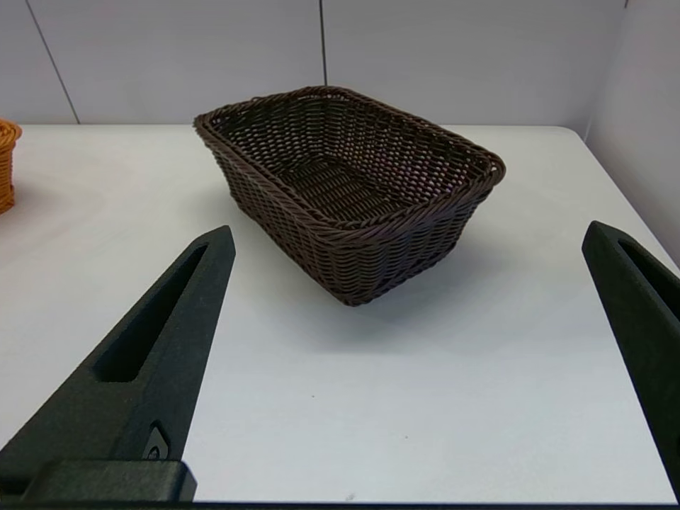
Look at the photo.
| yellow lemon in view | No. |
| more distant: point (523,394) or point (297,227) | Point (297,227). |
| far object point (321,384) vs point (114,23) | Point (114,23). |
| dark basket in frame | Yes. |
